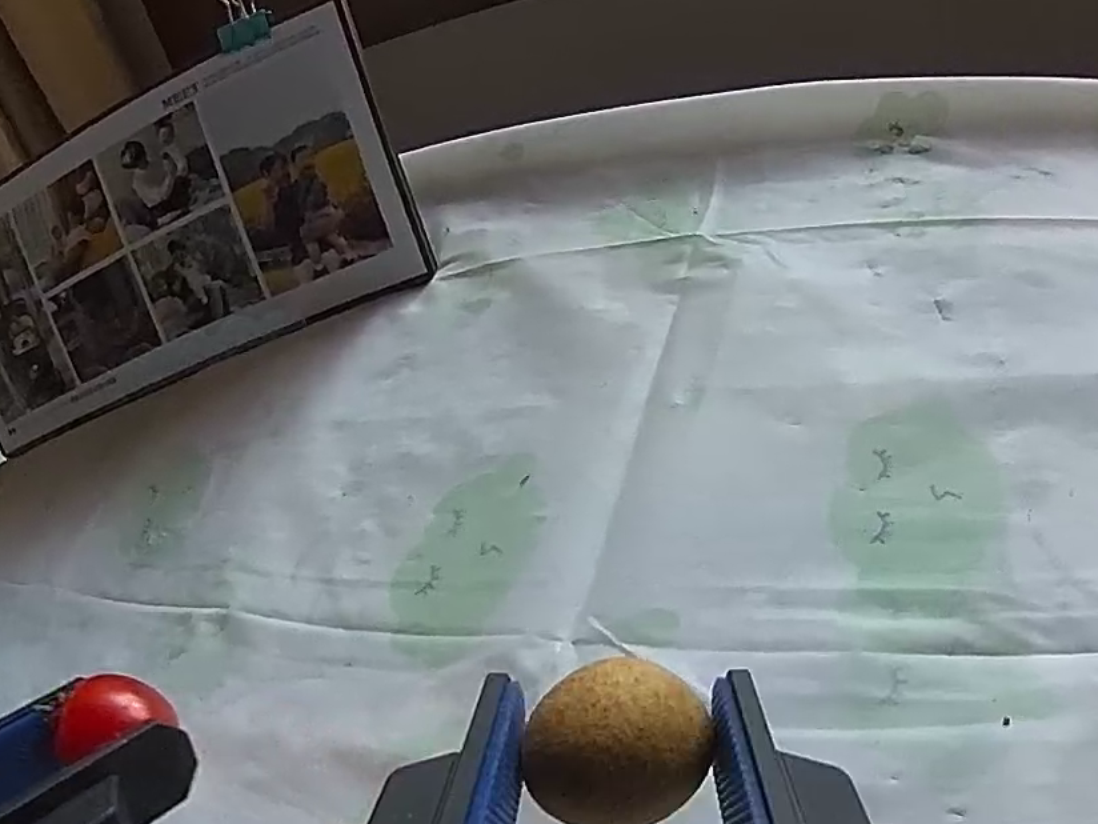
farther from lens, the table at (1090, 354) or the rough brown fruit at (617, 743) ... the table
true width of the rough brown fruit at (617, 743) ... 0.026 m
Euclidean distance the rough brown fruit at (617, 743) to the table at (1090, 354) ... 0.193 m
